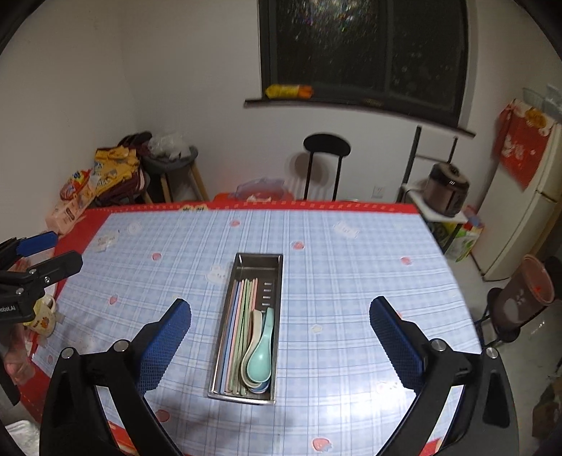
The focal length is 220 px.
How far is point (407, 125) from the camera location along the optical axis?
1.107 meters

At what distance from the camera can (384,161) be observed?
128.8 cm

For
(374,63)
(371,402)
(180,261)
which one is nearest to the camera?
(371,402)

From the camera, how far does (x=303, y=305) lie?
399 millimetres

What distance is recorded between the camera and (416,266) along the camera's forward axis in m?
0.453

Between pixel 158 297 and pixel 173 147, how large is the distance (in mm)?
889

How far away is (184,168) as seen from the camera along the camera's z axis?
127.5 cm

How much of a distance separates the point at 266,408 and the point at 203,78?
54.97 inches

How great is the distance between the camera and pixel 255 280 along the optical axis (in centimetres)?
44.0

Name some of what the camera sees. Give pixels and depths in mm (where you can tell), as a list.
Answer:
- blue plaid tablecloth [352,270]: 458 mm
- long stainless steel tray [277,270]

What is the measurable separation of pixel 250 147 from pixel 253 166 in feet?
0.421

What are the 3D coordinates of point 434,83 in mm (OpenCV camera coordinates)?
(1045, -994, 995)

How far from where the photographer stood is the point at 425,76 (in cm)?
97.4

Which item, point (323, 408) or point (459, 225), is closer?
point (323, 408)

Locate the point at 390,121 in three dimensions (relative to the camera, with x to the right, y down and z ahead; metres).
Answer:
(0.658, -0.644, 1.109)

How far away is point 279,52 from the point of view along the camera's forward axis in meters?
0.965

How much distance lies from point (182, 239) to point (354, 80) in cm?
126.1

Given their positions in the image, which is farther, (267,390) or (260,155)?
(260,155)
